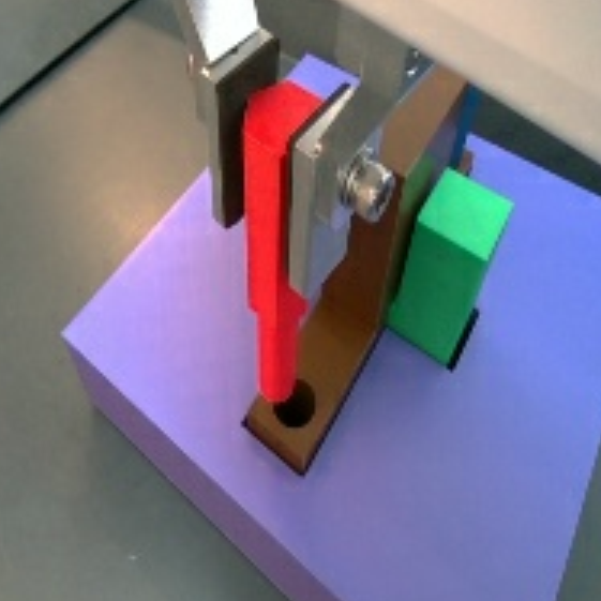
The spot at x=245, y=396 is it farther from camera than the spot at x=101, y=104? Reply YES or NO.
NO

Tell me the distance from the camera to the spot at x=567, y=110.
68 mm

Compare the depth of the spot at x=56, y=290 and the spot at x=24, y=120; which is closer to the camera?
the spot at x=56, y=290

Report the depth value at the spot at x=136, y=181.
375 mm

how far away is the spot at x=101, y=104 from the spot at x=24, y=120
65 mm

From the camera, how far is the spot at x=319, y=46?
455 mm

